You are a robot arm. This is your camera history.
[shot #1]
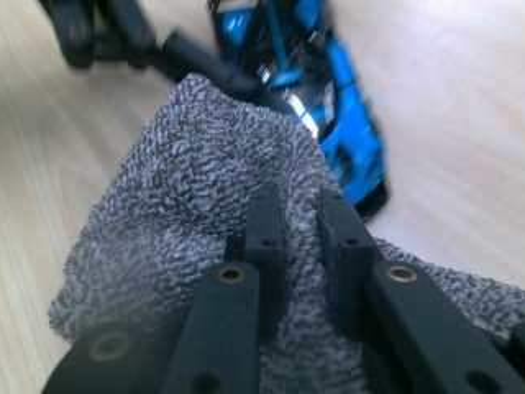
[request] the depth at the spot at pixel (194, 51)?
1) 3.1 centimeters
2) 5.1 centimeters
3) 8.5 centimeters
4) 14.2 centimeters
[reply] 4) 14.2 centimeters
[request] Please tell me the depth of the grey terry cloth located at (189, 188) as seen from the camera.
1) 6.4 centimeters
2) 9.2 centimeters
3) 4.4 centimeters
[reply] 2) 9.2 centimeters
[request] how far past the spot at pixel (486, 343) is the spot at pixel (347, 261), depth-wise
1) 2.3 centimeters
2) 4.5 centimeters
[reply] 1) 2.3 centimeters
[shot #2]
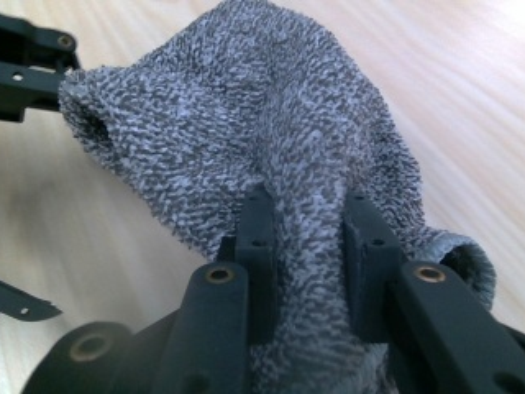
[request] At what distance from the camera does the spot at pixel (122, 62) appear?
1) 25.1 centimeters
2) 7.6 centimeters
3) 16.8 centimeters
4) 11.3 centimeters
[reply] 1) 25.1 centimeters
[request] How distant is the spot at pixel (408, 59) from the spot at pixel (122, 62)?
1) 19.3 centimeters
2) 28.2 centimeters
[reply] 1) 19.3 centimeters
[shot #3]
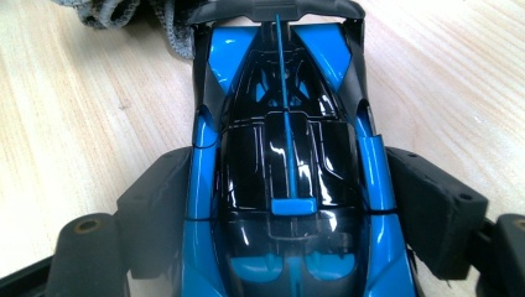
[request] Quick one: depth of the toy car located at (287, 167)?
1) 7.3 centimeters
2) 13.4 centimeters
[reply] 1) 7.3 centimeters
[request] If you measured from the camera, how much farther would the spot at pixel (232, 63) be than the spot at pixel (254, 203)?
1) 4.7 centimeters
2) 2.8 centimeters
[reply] 2) 2.8 centimeters
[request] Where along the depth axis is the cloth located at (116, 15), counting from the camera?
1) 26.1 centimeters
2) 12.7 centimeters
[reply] 2) 12.7 centimeters
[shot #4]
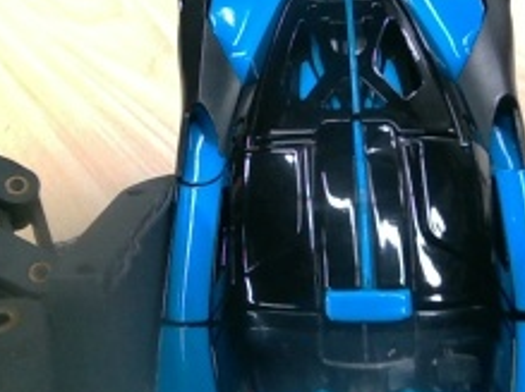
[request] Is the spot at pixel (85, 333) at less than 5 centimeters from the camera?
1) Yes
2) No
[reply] 2) No
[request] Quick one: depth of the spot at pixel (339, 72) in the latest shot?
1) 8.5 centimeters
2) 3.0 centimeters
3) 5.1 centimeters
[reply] 1) 8.5 centimeters
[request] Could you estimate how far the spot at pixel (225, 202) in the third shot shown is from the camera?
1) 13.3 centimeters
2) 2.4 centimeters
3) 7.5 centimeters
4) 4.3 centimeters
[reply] 3) 7.5 centimeters
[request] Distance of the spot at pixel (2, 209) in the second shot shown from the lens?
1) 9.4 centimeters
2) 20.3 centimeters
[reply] 2) 20.3 centimeters
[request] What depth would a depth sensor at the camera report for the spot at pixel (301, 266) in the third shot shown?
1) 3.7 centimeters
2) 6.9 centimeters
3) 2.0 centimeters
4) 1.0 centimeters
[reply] 2) 6.9 centimeters
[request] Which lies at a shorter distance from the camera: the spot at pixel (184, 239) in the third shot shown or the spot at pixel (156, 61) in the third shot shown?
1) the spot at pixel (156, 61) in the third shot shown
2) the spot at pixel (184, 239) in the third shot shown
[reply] 2) the spot at pixel (184, 239) in the third shot shown
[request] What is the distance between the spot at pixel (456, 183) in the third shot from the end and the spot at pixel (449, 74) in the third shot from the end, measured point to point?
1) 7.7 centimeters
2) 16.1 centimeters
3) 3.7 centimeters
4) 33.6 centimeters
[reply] 1) 7.7 centimeters
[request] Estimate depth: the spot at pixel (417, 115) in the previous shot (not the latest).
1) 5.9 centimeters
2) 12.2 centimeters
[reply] 2) 12.2 centimeters
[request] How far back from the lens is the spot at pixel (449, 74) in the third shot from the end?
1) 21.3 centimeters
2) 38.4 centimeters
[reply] 1) 21.3 centimeters
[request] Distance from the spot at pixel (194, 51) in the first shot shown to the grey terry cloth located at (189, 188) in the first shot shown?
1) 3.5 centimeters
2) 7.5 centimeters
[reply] 2) 7.5 centimeters
